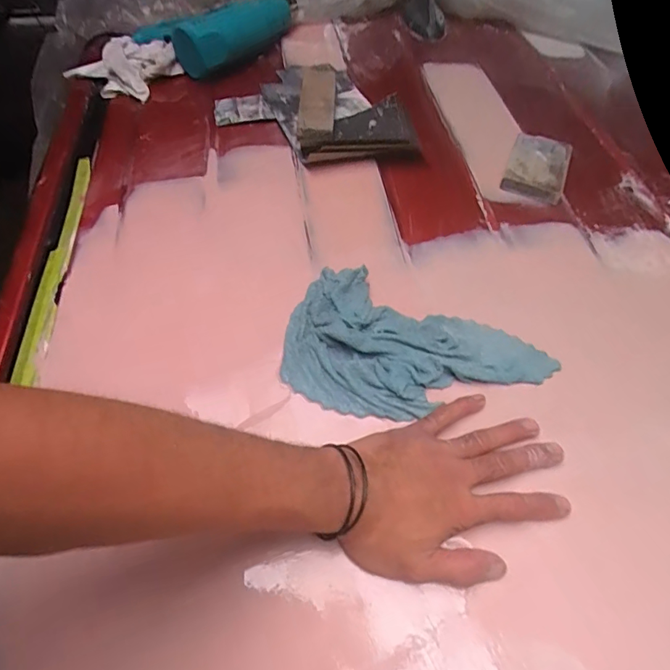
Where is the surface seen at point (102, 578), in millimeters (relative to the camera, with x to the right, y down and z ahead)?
(-181, 190, 359)

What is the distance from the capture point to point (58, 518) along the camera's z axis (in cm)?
20.6

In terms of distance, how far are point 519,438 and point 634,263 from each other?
282mm

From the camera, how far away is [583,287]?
0.503 metres

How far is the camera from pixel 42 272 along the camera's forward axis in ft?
1.702

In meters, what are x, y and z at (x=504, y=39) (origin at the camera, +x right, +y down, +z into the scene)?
(0.310, -0.541, 0.843)

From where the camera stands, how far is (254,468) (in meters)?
0.271

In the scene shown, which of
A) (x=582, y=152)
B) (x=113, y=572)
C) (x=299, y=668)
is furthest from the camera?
(x=582, y=152)

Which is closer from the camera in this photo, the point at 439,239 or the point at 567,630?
the point at 567,630

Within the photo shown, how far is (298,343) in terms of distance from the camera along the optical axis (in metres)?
0.440

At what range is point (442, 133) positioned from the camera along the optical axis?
59.1 cm

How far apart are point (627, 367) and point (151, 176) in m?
0.596

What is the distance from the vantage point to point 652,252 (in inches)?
20.87

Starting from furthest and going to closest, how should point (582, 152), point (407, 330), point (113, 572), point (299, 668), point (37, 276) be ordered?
1. point (582, 152)
2. point (37, 276)
3. point (407, 330)
4. point (113, 572)
5. point (299, 668)

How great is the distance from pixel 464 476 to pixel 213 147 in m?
0.521

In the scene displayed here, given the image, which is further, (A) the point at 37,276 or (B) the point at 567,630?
(A) the point at 37,276

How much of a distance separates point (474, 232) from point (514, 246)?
0.048 metres

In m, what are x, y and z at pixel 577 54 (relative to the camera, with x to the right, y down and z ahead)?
(0.436, -0.504, 0.827)

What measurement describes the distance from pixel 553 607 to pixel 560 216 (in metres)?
0.419

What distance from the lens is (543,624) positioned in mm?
331

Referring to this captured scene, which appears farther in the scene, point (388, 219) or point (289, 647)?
point (388, 219)

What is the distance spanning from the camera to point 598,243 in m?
0.534

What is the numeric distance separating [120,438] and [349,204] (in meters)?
0.403
